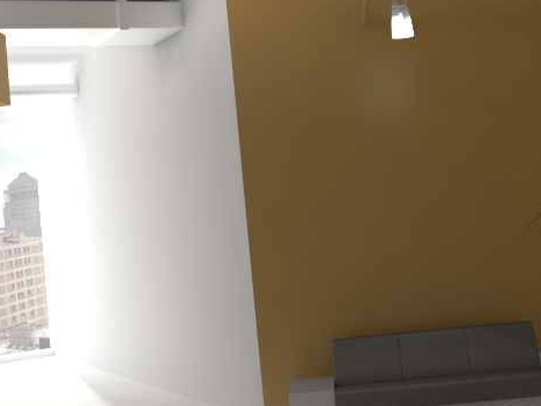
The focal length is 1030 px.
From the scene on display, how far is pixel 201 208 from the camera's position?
1115 cm

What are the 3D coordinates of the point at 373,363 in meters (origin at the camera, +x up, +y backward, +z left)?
(-1.48, -9.60, -0.96)

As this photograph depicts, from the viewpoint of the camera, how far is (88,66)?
47.5 feet

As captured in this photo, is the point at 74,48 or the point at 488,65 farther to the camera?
the point at 74,48

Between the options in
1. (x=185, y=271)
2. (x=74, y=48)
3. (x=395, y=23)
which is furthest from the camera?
(x=74, y=48)

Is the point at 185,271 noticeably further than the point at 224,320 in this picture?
Yes

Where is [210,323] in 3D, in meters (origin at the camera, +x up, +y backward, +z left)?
(-1.28, -11.17, 0.64)

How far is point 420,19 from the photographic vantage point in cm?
1003

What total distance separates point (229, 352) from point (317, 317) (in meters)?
1.20

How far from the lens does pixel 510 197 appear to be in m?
9.97

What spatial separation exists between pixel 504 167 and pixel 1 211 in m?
9.80

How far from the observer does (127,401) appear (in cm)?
1206

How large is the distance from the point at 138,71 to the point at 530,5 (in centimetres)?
500

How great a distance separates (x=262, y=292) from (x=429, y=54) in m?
2.85

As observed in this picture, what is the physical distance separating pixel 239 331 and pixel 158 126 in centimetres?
292

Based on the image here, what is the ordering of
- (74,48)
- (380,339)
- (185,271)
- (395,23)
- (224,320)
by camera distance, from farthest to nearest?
(74,48) > (185,271) > (224,320) > (380,339) > (395,23)

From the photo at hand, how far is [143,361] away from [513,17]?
6.44 metres

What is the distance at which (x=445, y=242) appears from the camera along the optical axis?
10.0 m

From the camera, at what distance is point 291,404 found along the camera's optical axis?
907cm

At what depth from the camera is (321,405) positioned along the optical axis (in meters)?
9.05

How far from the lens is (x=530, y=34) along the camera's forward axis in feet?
32.7

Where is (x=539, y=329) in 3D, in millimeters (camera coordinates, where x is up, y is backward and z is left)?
(-1212, -9948, -2596)

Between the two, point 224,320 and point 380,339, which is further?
point 224,320
